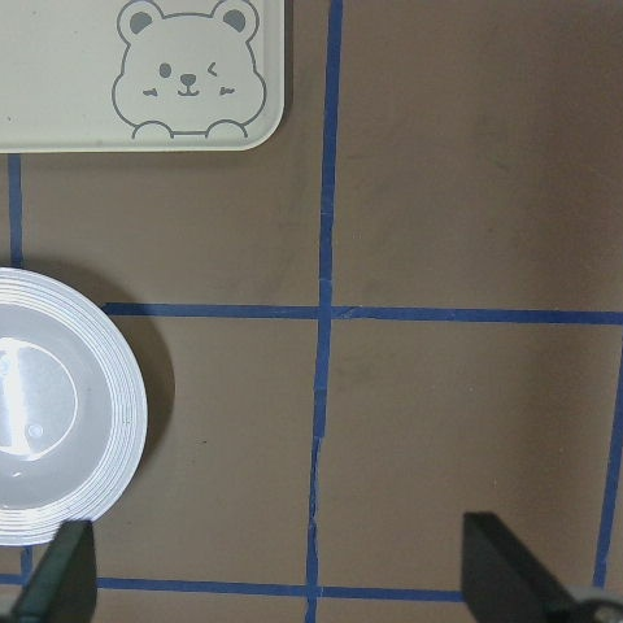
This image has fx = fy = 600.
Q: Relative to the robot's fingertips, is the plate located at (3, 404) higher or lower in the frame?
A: higher
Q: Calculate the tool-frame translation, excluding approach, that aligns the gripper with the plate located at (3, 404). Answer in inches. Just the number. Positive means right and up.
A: [-7.8, -2.2]
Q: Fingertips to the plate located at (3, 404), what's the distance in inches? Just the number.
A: 15.3
